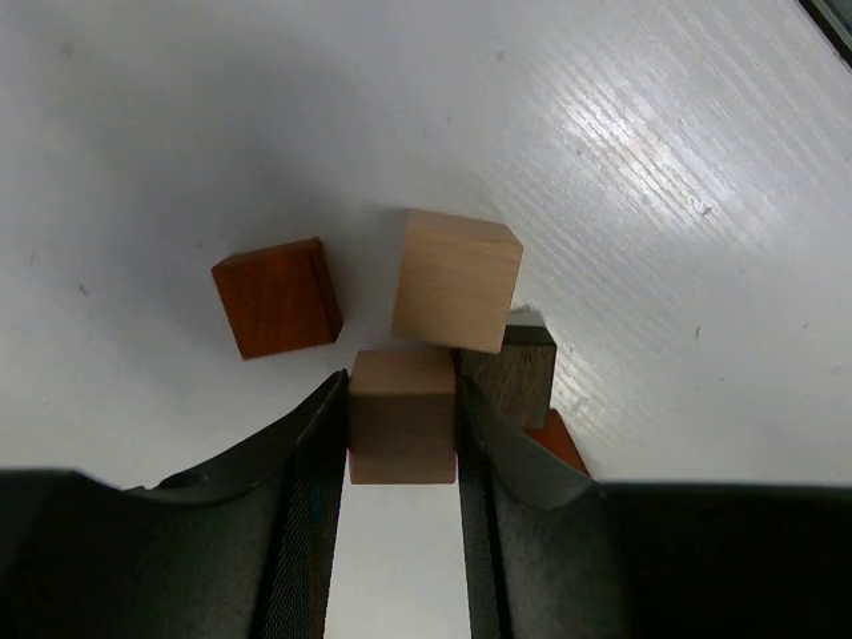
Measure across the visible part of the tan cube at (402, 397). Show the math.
Real size ≈ 3.9 cm
Opposite edges: (402, 349), (402, 483)
Size in the image = 483 − 349 = 134 px
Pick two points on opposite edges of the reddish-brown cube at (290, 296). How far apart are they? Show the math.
Real size ≈ 3.2 cm
Opposite edges: (225, 311), (333, 287)
Size in the image = √((333 − 225)² + (311 − 287)²) = 111 px
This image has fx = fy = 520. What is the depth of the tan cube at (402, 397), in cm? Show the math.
Depth = focal length × real size ÷ size in the image = 520 × 3.9 ÷ 134 = 15.1 cm
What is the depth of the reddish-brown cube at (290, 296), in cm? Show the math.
Depth = focal length × real size ÷ size in the image = 520 × 3.2 ÷ 111 = 15.0 cm
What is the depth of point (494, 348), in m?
0.137
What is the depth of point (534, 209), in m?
0.153
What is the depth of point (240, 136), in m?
0.146
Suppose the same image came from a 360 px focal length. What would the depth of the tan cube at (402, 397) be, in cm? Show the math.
Depth = focal length × real size ÷ size in the image = 360 × 3.9 ÷ 134 = 10.5 cm
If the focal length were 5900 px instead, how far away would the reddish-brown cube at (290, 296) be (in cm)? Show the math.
Depth = focal length × real size ÷ size in the image = 5900 × 3.2 ÷ 111 = 170.1 cm
